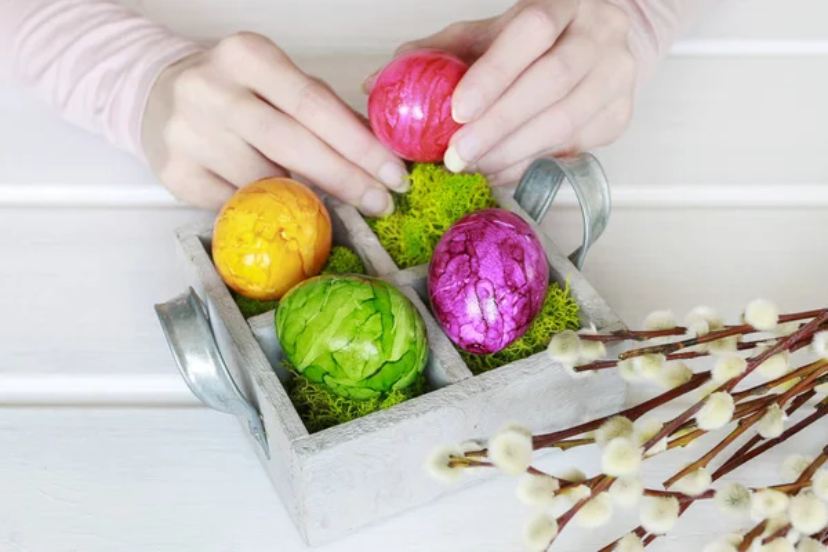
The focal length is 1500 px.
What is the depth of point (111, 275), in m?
0.683
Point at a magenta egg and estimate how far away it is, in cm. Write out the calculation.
Pixel: (487, 280)
Edge pixels: (474, 352), (501, 209)
Size in the image = √((501 − 474)² + (352 − 209)²) = 146 px
Real size ≈ 5.6 cm
Distance = focal length × real size ÷ size in the image = 1500 × 5.6 ÷ 146 = 57.5 cm
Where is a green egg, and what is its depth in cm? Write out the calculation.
Pixel: (352, 334)
Edge pixels: (278, 309), (427, 359)
Size in the image = √((427 − 278)² + (359 − 309)²) = 157 px
Real size ≈ 5.8 cm
Distance = focal length × real size ÷ size in the image = 1500 × 5.8 ÷ 157 = 55.4 cm
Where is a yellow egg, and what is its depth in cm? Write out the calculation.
Pixel: (271, 238)
Edge pixels: (227, 283), (313, 193)
Size in the image = √((313 − 227)² + (283 − 193)²) = 124 px
Real size ≈ 5.0 cm
Distance = focal length × real size ÷ size in the image = 1500 × 5.0 ÷ 124 = 60.5 cm
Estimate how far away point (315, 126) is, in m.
0.660
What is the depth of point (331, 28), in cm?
84.4
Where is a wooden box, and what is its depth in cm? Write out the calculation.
Pixel: (406, 428)
Edge pixels: (191, 387), (625, 391)
Size in the image = √((625 − 191)² + (391 − 387)²) = 434 px
Real size ≈ 16.5 cm
Distance = focal length × real size ÷ size in the image = 1500 × 16.5 ÷ 434 = 57.0 cm
